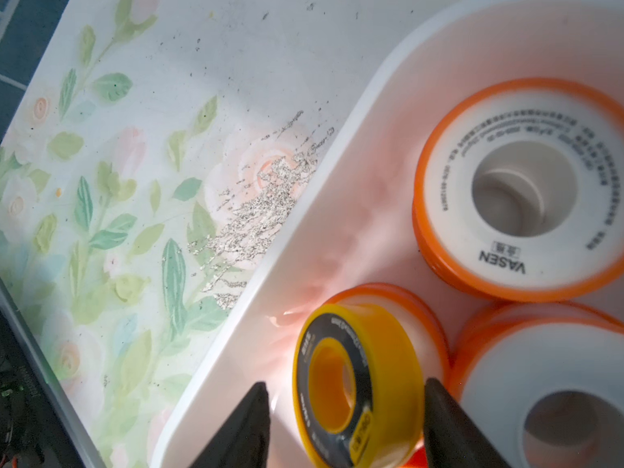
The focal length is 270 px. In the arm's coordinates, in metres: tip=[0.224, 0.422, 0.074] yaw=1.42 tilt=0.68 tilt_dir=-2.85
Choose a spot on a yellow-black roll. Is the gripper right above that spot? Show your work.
Yellow-black roll: at (358, 378)
Going straight down, the gripper lands at: (339, 390)
Gap right in the picture ≈ 0.010 m
Gap up in the picture ≈ 0.009 m
Picture right, in the arm's axes = (cos(yaw), sin(yaw)) = (cos(1.42), sin(1.42)) = (0.150, 0.989)
Picture up, in the arm's axes = (-sin(yaw), cos(yaw)) = (-0.989, 0.150)
Move = gap right × picture right + gap up × picture up = 0.010 × (0.150, 0.989) + 0.009 × (-0.989, 0.150) = (-0.007, 0.011) m
Target = tip + move = (0.224, 0.422) + (-0.007, 0.011) = (0.217, 0.433) m
Length of the move = √((-0.007)² + 0.011²) = 0.013 m
Lined up (within 0.02 m)? 0.013 < 0.02, so yes
